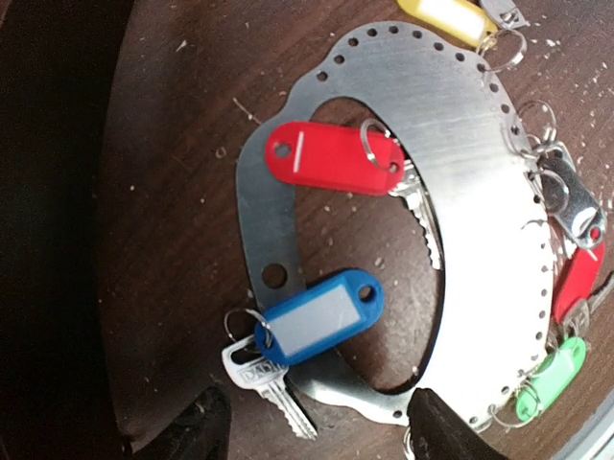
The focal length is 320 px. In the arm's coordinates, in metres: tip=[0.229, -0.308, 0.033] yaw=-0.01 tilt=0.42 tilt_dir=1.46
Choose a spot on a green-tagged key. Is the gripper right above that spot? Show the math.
Green-tagged key: pixel (561, 366)
Where the gripper would land: (317, 377)
Gap right in the picture ≈ 0.115 m
Gap up in the picture ≈ -0.009 m (measured parallel to the ground, though from here the point appears above the landing spot)
Picture right, in the arm's axes = (cos(yaw), sin(yaw)) = (cos(-0.01), sin(-0.01)) = (1.000, -0.010)
Picture up, in the arm's axes = (-sin(yaw), cos(yaw)) = (0.010, 1.000)
Move = gap right × picture right + gap up × picture up = 0.115 × (1.000, -0.010) + (-0.009) × (0.010, 1.000) = (0.115, -0.010) m
New position = tip + move = (0.229, -0.308) + (0.115, -0.010) = (0.344, -0.318) m
Distance to move = √(0.115² + (-0.010)²) = 0.115 m
Lined up (within 0.02 m)? 0.115 ≥ 0.02, so no
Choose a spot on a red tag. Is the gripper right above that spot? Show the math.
Red tag: pixel (318, 155)
Where the gripper would land: (317, 377)
Gap right in the picture ≈ 0.000 m
Gap up in the picture ≈ 0.081 m
Picture right, in the arm's axes = (cos(yaw), sin(yaw)) = (cos(-0.01), sin(-0.01)) = (1.000, -0.010)
Picture up, in the arm's axes = (-sin(yaw), cos(yaw)) = (0.010, 1.000)
Move = gap right × picture right + gap up × picture up = 0.000 × (1.000, -0.010) + 0.081 × (0.010, 1.000) = (0.001, 0.081) m
New position = tip + move = (0.229, -0.308) + (0.001, 0.081) = (0.230, -0.227) m
Distance to move = √(0.001² + 0.081²) = 0.081 m
Lined up (within 0.02 m)? 0.081 ≥ 0.02, so no
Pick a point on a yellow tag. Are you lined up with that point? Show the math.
Yellow tag: pixel (459, 18)
Where the gripper would land: (317, 377)
Gap right in the picture ≈ 0.062 m
Gap up in the picture ≈ 0.147 m
Picture right, in the arm's axes = (cos(yaw), sin(yaw)) = (cos(-0.01), sin(-0.01)) = (1.000, -0.010)
Picture up, in the arm's axes = (-sin(yaw), cos(yaw)) = (0.010, 1.000)
Move = gap right × picture right + gap up × picture up = 0.062 × (1.000, -0.010) + 0.147 × (0.010, 1.000) = (0.063, 0.146) m
New position = tip + move = (0.229, -0.308) + (0.063, 0.146) = (0.292, -0.162) m
Distance to move = √(0.063² + 0.146²) = 0.159 m
Lined up (within 0.02 m)? 0.159 ≥ 0.02, so no
